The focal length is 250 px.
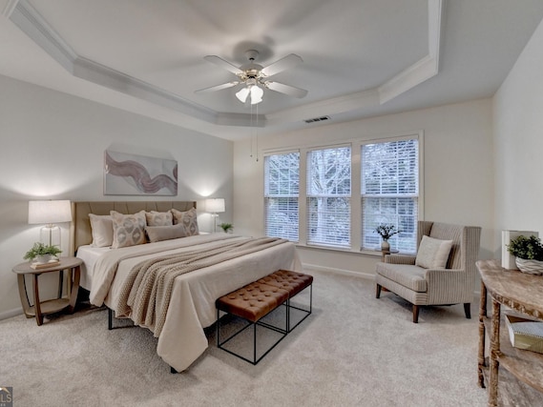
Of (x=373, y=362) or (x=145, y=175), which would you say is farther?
(x=145, y=175)

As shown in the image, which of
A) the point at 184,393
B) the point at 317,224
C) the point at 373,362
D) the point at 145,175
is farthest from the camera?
the point at 317,224

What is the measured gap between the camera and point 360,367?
2.11m

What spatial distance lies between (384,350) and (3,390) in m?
2.98

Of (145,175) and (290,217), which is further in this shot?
(290,217)

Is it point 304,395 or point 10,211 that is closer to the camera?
point 304,395

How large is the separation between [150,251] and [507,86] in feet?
14.6

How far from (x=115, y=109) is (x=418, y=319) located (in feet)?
16.1

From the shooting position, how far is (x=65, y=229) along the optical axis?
317 centimetres

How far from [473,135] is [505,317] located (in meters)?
2.70

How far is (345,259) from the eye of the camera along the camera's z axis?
4.64 m

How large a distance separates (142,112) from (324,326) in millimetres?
3989

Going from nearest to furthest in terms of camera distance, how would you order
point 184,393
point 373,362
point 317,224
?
point 184,393 → point 373,362 → point 317,224

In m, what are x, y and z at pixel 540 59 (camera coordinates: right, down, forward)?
(2.18, -1.17, 2.19)

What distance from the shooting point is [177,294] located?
1964 mm

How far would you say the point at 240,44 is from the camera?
2.58m

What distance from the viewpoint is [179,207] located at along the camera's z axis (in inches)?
181

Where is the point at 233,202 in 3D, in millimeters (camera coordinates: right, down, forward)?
(-930, -23, 6039)

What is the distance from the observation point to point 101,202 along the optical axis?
3.50 metres

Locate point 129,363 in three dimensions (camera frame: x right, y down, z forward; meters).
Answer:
(-1.18, 1.32, 2.04)

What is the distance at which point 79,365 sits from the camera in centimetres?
199

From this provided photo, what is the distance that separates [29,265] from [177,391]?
2286mm

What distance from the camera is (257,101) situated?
9.56 feet
